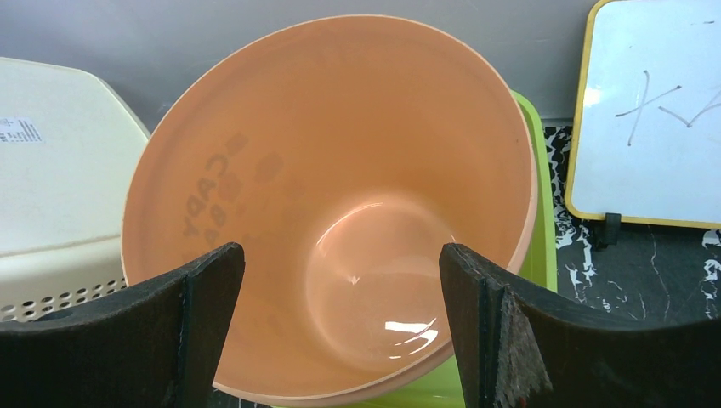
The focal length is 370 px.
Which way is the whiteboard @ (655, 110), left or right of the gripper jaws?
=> right
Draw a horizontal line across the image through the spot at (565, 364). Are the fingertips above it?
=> yes
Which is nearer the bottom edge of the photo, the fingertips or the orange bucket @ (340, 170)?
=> the fingertips
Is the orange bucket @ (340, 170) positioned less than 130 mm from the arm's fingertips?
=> no
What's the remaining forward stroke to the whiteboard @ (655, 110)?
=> 7.9 in
